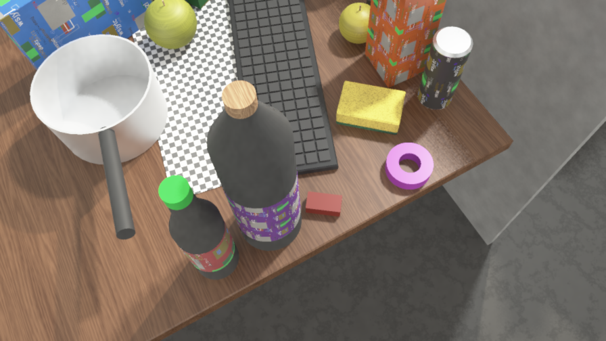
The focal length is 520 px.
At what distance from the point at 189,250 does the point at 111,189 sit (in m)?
0.137

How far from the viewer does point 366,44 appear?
32.80 inches

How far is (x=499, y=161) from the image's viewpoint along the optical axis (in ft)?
4.276

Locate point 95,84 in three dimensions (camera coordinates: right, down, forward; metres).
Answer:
(-0.335, -0.138, 0.838)

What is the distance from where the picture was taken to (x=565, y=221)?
1.606 metres

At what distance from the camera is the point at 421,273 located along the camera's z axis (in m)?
1.549

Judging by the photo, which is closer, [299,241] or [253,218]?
[253,218]

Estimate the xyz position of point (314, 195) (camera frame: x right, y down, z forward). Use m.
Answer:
(0.017, 0.035, 0.728)

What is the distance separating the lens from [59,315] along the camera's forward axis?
682mm

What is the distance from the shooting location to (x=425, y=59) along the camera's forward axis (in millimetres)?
802

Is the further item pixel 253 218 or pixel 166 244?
pixel 166 244

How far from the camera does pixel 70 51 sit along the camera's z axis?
0.770 meters

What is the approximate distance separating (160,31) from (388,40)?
35.3cm

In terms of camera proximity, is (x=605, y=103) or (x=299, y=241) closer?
(x=299, y=241)

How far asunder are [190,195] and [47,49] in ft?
1.443

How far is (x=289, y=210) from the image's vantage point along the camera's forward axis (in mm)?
617

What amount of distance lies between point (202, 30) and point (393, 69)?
0.337 metres

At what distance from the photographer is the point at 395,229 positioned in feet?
5.291

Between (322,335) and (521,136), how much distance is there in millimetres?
766

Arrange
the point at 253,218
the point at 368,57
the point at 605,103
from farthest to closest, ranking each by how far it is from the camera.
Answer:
the point at 605,103, the point at 368,57, the point at 253,218

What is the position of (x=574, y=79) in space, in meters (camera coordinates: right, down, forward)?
(0.496, -0.166, 0.948)

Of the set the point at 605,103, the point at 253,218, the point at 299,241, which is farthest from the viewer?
the point at 605,103

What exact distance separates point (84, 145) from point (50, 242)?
146mm
